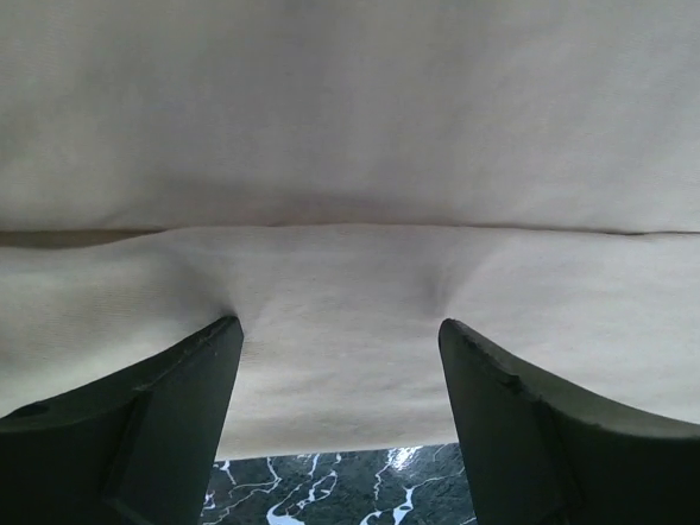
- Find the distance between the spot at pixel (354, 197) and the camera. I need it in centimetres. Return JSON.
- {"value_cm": 12.8}
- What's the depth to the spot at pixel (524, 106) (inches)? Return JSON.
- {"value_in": 4.8}
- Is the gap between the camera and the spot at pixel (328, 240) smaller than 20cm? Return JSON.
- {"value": true}
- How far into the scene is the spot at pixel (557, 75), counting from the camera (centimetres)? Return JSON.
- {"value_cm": 11.8}
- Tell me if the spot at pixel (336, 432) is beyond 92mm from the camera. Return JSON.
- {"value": true}
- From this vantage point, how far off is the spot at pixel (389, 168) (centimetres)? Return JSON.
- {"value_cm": 12.5}
